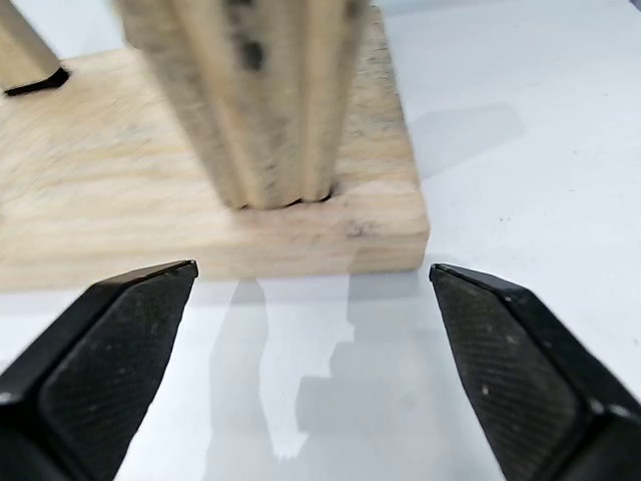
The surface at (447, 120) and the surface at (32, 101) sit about 22.0 cm from each other.
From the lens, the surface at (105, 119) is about 14.4 cm away.
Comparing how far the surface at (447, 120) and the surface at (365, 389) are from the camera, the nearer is the surface at (365, 389).
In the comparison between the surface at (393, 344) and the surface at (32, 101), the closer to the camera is the surface at (393, 344).
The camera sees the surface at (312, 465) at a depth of 9.7 cm.
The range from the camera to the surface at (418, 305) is 11.7 cm.
